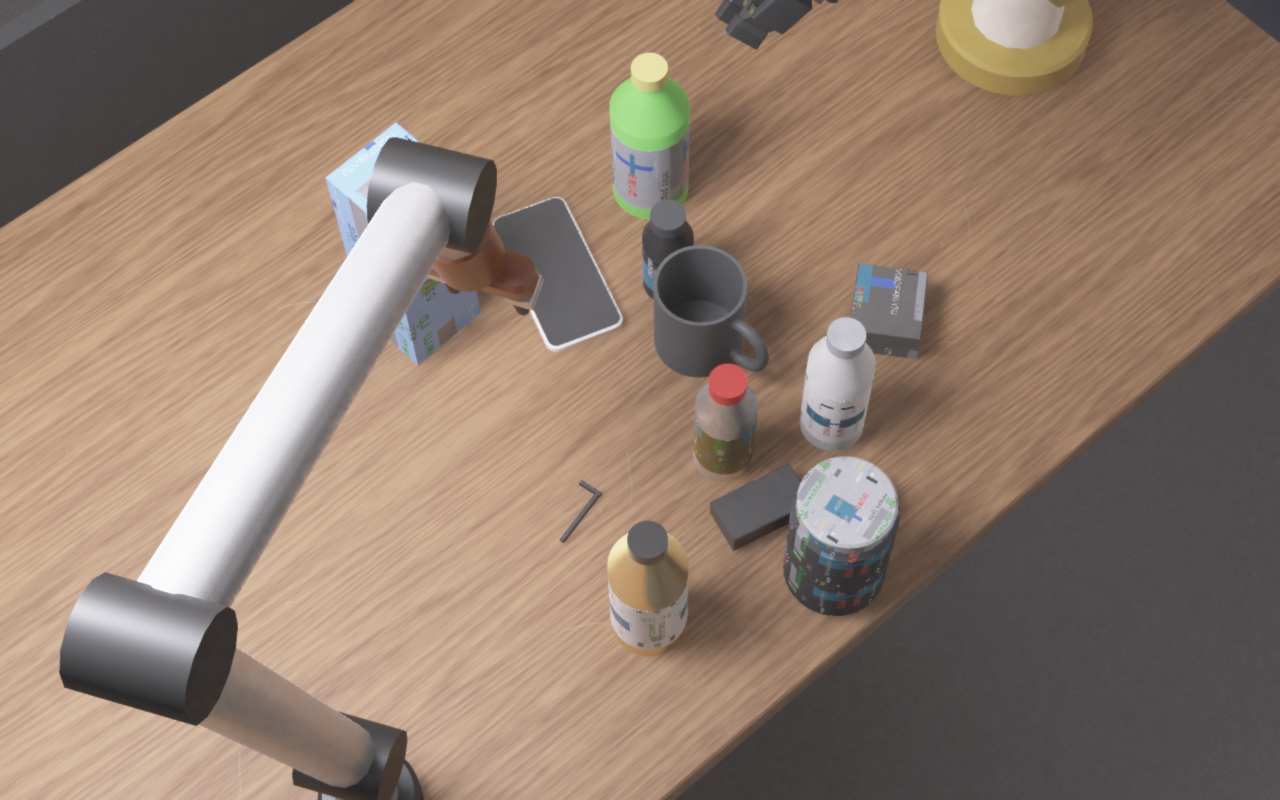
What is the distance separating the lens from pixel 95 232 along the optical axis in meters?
1.704

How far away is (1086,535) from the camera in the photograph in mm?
2538

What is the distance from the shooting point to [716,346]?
62.43 inches

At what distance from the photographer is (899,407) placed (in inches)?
63.50

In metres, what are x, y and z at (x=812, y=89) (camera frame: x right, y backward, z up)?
(0.160, -1.769, 0.288)

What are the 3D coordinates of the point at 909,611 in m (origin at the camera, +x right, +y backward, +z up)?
(0.351, -2.491, -0.276)

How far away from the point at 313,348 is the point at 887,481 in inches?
21.41

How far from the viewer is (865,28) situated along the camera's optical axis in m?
1.801

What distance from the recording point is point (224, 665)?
3.038 feet

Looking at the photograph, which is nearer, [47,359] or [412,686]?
[412,686]

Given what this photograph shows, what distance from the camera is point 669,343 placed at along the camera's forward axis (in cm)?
159.5

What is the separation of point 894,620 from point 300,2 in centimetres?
116.5

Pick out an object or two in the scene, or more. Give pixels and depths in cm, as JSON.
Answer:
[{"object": "jar", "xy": [840, 536], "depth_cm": 141.0}]

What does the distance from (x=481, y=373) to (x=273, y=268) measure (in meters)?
0.216

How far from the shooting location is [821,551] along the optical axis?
4.672ft

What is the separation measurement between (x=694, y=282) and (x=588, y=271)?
0.327ft

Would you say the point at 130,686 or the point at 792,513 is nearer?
the point at 130,686
